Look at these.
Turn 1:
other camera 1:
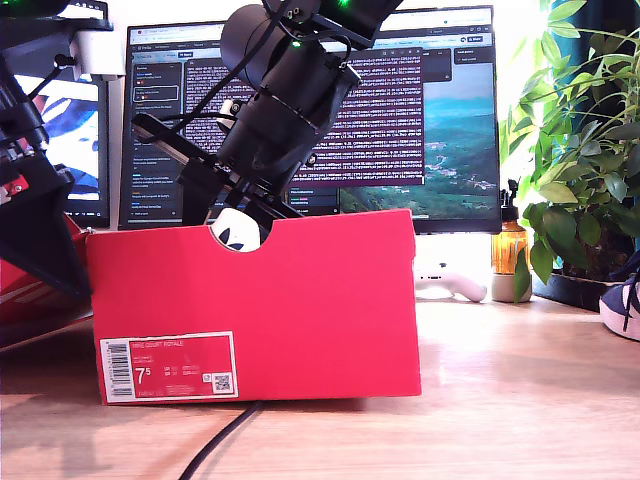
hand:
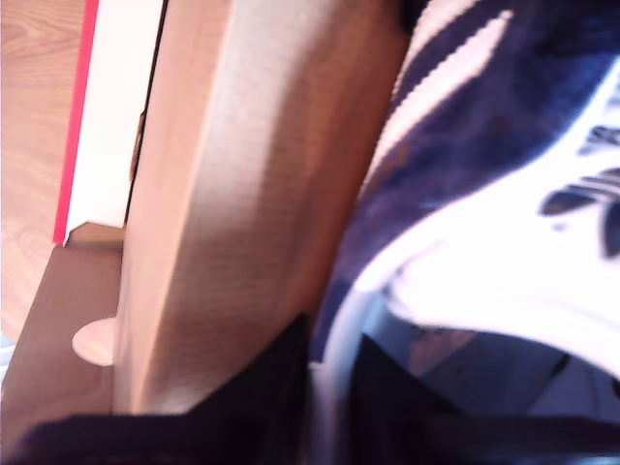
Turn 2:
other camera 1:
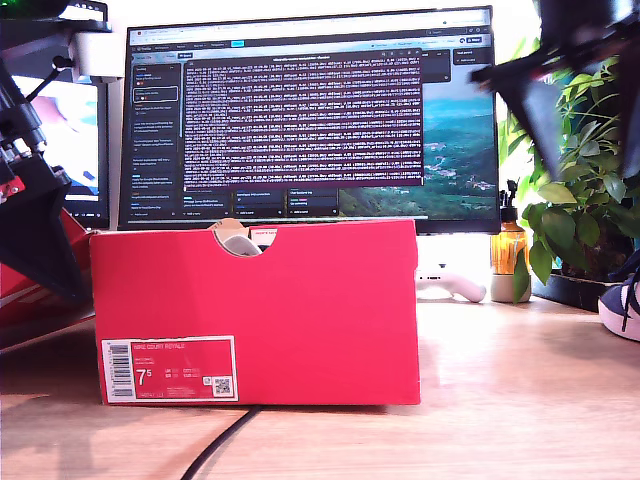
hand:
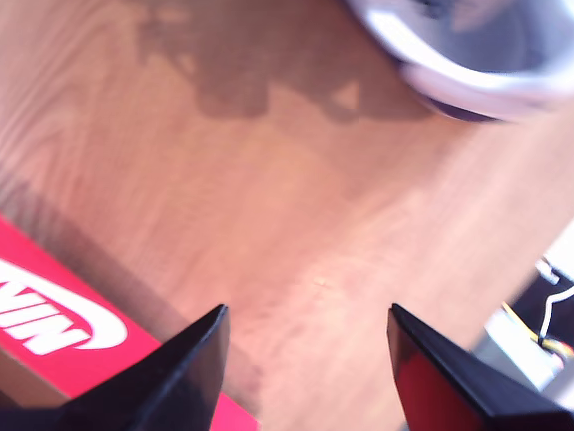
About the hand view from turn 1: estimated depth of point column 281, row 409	0.08m
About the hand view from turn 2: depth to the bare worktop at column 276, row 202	0.28m
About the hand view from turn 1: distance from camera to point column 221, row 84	0.09m
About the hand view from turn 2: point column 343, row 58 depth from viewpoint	0.26m
